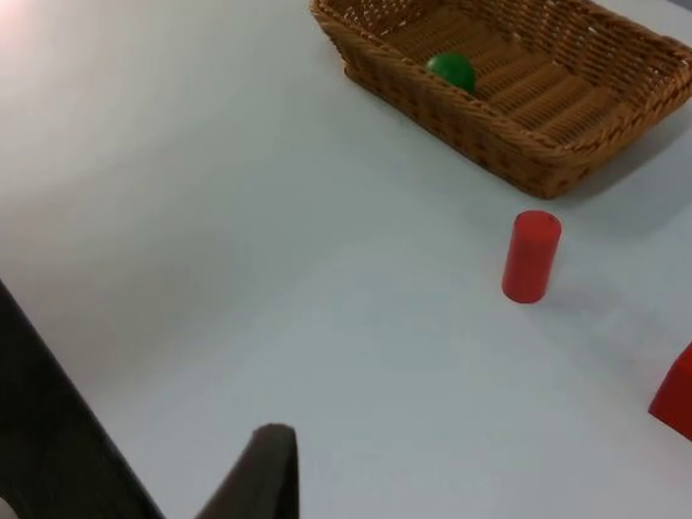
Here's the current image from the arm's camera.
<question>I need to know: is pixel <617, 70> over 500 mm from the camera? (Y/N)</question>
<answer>Y</answer>
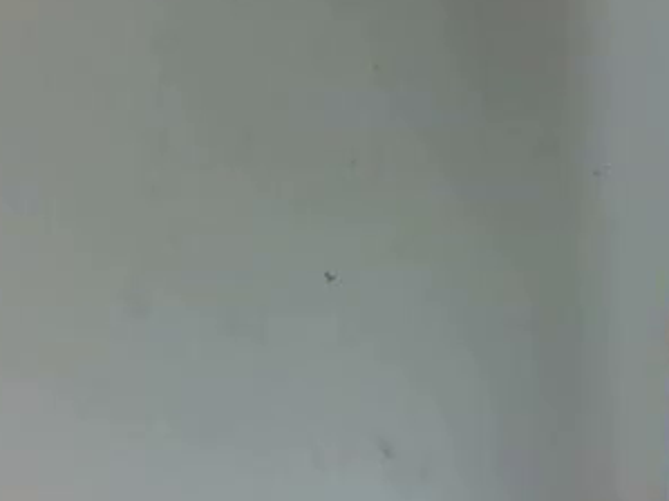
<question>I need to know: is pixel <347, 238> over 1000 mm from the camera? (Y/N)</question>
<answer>N</answer>
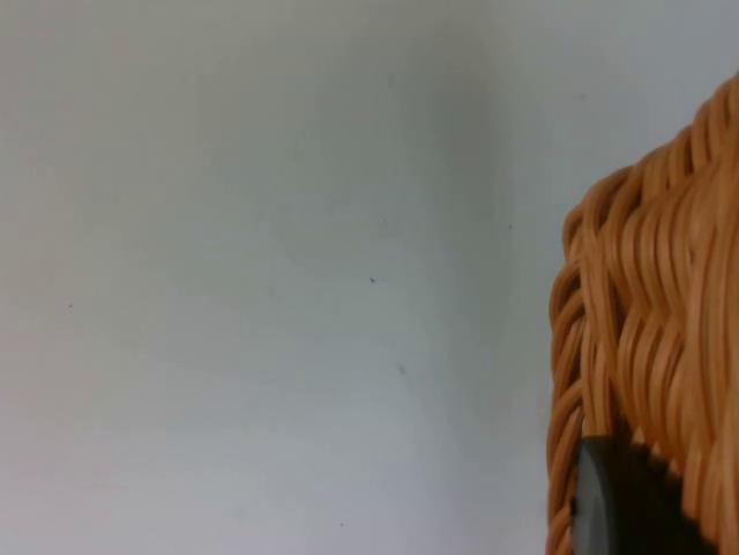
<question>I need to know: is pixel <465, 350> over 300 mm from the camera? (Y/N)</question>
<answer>Y</answer>
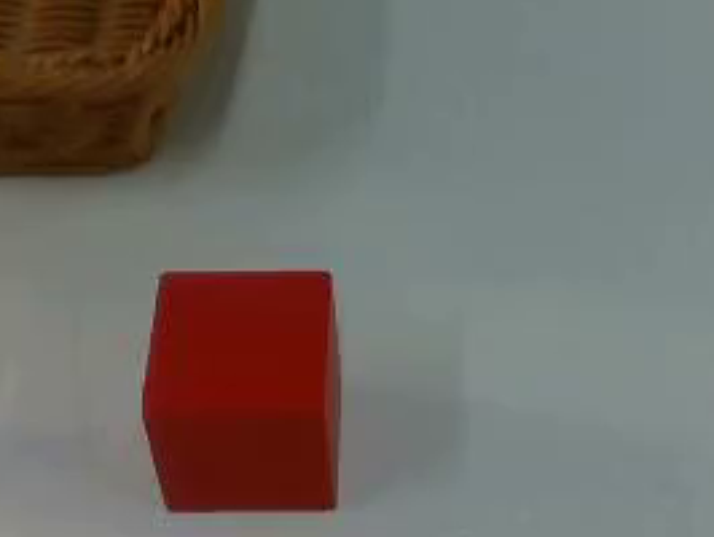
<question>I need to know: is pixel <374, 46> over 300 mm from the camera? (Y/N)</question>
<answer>Y</answer>
